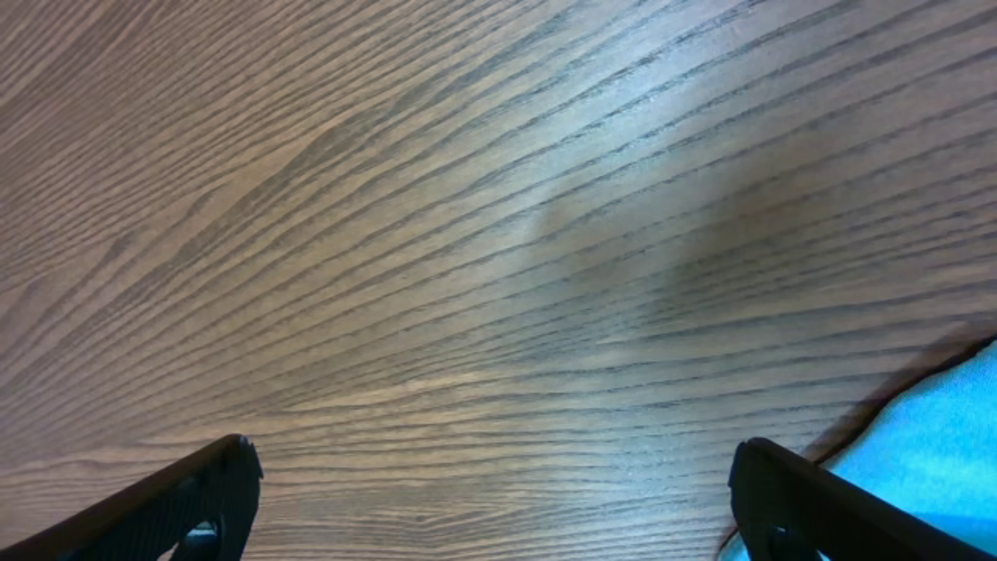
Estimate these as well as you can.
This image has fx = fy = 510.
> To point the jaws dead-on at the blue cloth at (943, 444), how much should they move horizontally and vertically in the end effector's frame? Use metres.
The gripper should go 0.148 m to the right and 0.047 m down.
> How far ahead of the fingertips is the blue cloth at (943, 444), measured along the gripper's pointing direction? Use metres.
0.057 m in the pointing direction.
